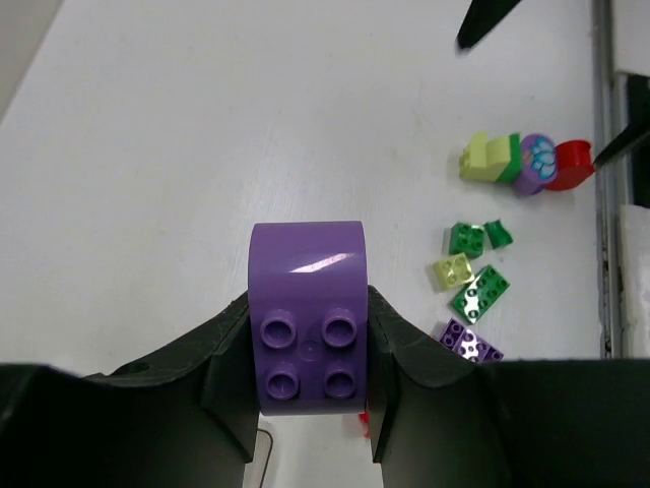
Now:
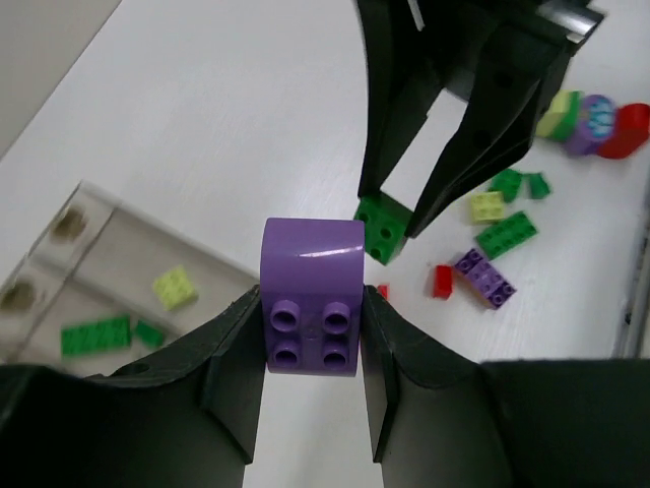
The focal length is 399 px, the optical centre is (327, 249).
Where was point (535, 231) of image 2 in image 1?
[506, 284]
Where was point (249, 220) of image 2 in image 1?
hidden
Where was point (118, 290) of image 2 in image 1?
hidden
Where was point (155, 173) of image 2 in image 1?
[90, 309]
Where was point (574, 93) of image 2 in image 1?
[513, 136]
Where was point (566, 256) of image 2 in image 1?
[539, 302]
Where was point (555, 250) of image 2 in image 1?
[528, 298]
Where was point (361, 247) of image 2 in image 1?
moved
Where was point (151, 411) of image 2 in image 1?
on the gripper
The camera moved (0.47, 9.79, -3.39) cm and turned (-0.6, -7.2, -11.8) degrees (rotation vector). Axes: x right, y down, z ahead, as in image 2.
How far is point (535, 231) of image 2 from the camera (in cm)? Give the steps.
Same point in image 1: (506, 284)
Lens distortion: small
With the camera's turn undone = (506, 284) rotated by (0.6, 7.2, 11.8) degrees = (558, 326)
Disparity in y = 326 - 231 = 95 px
Pixels from centre = 326 - 249 = 77 px
Depth = (focal length × move down - pixels from centre × move ahead) / disparity = (399 × 9.79 - 77 × (-3.39)) / 95 = (3906.21 - (-261.03)) / 95 = 4167.24 / 95 = 43.9 cm
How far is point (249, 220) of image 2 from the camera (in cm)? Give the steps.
Same point in image 1: hidden, so can't triangulate
Estimated depth ≈ 43.8 cm
